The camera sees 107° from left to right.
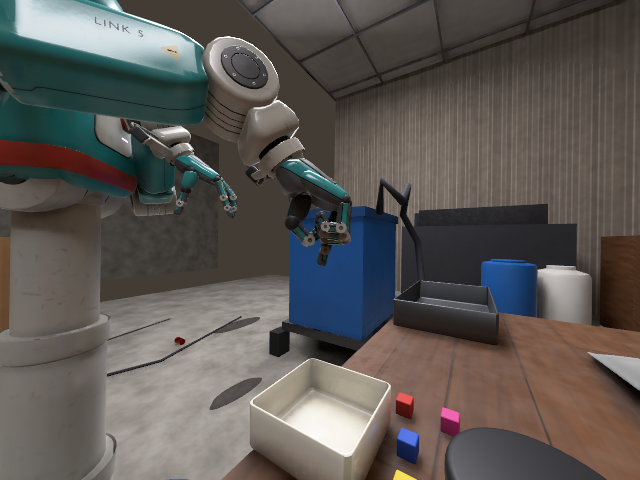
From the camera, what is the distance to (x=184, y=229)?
782.9 cm

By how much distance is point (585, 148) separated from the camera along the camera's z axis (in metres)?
3.755

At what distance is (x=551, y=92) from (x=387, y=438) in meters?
5.890

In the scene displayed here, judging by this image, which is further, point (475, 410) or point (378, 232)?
point (378, 232)

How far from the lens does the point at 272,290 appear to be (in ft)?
16.980

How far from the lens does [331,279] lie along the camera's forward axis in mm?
2083

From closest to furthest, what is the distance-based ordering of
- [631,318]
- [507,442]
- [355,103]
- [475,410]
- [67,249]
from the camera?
[507,442]
[67,249]
[475,410]
[631,318]
[355,103]

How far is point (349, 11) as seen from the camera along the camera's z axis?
150.43 inches

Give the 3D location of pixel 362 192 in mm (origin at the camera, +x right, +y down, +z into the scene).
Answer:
(1020, -1140, 5754)

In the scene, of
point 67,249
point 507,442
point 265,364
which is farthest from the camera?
point 265,364

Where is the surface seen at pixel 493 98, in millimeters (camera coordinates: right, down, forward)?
(3176, -2590, 4390)

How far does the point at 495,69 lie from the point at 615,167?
2493 mm

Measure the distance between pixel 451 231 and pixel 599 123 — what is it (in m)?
2.805

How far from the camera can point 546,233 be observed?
310.4 centimetres

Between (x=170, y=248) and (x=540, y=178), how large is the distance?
9.140 meters

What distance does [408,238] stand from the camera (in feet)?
13.206

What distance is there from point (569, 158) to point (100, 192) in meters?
5.702

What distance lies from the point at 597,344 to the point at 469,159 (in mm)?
4867

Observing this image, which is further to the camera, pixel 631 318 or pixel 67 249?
pixel 631 318

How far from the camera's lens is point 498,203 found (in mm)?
4340

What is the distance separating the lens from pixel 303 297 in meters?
2.244

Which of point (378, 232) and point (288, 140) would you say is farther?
point (378, 232)

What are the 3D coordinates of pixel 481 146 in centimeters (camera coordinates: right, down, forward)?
(301.9, -174.8, 448.4)
